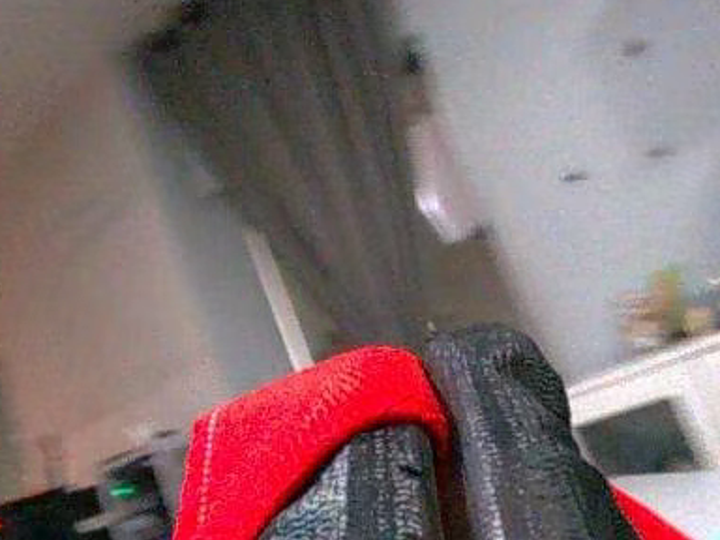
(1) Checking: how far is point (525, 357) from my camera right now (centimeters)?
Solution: ~8.5 centimetres
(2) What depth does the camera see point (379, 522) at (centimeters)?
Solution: ~6.0 centimetres
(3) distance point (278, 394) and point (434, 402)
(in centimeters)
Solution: ~1.6 centimetres
